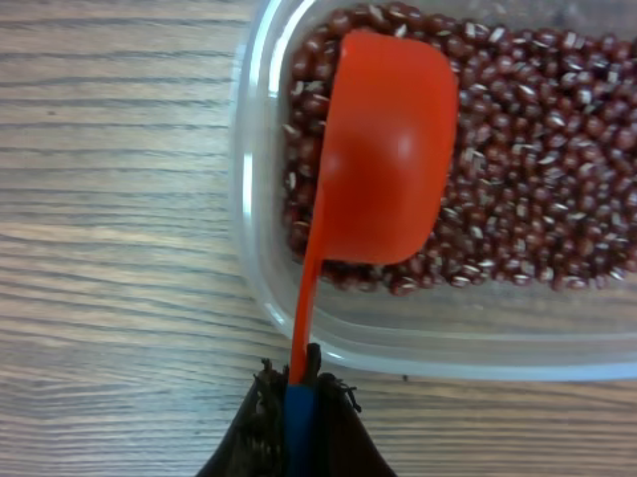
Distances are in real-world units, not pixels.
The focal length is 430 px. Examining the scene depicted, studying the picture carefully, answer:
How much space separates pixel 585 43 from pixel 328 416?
0.144 meters

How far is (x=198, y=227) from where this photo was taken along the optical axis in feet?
0.591

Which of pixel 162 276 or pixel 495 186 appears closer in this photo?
pixel 495 186

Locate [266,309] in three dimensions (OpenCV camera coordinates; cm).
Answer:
(-2.3, 3.1, 19.0)

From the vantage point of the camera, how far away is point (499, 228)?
152mm

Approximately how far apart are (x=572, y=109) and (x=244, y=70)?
0.389ft

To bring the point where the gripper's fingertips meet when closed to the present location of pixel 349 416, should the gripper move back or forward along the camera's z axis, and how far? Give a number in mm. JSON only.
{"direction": "back", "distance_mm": 24}

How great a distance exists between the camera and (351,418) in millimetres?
70

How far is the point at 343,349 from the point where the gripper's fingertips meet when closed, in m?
0.104

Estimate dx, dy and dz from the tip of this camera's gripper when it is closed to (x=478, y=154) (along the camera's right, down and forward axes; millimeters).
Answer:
(56, -63, 51)

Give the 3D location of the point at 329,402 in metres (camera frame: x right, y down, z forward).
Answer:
(0.002, 0.029, 0.076)

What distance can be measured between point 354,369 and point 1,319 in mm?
157

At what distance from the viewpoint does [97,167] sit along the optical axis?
172mm

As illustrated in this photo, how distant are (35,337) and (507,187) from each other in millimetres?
203

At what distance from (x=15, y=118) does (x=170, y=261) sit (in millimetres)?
82

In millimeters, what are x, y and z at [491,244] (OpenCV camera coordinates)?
(61, 2, 154)

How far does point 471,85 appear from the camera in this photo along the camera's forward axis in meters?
0.140

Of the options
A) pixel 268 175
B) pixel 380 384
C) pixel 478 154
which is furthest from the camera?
pixel 380 384

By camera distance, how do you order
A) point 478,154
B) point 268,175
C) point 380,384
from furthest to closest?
point 380,384 → point 268,175 → point 478,154

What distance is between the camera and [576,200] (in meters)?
0.151

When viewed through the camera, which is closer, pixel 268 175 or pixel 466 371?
pixel 268 175

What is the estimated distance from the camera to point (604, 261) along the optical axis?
0.155 m

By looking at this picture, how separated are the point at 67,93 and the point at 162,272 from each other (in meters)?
0.080

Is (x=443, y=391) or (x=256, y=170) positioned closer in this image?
(x=256, y=170)

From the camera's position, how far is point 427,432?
8.28 inches

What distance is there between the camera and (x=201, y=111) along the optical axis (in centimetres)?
17.0

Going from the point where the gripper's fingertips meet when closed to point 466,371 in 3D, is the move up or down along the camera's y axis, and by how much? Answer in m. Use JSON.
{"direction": "down", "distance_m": 0.029}
